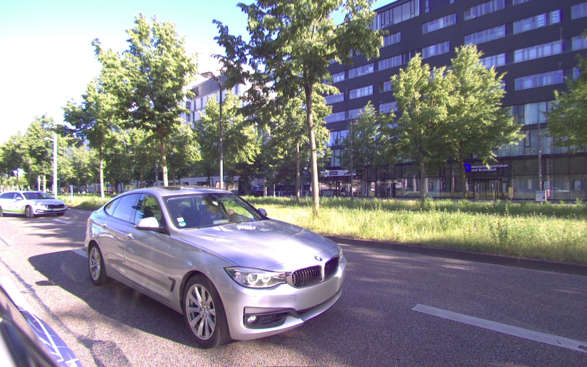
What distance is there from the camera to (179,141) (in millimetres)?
36977

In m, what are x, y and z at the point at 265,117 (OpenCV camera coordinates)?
(-0.88, -2.42, 11.63)

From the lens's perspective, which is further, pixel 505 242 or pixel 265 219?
pixel 505 242

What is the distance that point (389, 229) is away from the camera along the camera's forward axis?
26.0 ft

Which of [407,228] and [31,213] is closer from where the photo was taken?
[407,228]

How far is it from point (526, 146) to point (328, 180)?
2722 centimetres

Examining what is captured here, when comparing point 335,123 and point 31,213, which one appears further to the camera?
point 335,123

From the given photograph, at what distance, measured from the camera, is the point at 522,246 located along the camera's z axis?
5.73m

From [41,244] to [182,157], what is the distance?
29095 mm

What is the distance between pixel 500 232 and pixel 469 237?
2.06ft

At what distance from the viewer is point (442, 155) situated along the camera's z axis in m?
26.9

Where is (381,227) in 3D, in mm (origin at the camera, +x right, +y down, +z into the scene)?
(2404, 1130, 7939)

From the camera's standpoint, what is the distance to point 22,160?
42268mm

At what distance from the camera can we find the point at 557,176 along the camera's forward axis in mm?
33417

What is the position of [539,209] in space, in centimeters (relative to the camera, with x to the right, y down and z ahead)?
(1146, 122, 1397)

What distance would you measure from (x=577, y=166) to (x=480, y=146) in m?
15.6

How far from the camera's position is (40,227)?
1247 cm

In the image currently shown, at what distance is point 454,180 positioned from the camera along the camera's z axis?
146 feet

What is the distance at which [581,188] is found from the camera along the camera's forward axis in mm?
32126

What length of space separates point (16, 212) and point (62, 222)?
16.7 ft

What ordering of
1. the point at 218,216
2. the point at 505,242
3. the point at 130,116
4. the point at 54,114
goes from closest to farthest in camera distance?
the point at 218,216
the point at 505,242
the point at 130,116
the point at 54,114

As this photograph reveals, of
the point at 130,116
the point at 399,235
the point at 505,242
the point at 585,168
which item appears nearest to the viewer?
the point at 505,242

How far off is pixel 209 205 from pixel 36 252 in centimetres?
577
